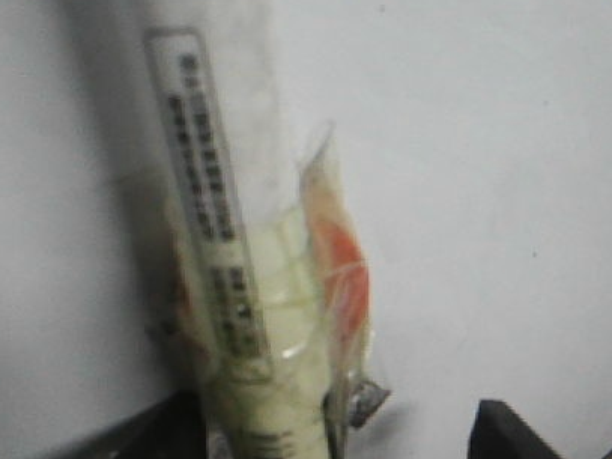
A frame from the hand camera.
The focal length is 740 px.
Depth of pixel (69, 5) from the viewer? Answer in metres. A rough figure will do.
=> 0.09
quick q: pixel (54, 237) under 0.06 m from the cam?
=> no
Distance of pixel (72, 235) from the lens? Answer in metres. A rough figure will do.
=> 0.10
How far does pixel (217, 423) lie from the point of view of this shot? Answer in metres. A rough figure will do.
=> 0.10
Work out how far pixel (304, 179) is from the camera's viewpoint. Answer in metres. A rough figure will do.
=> 0.10
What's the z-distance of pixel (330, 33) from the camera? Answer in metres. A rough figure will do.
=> 0.10
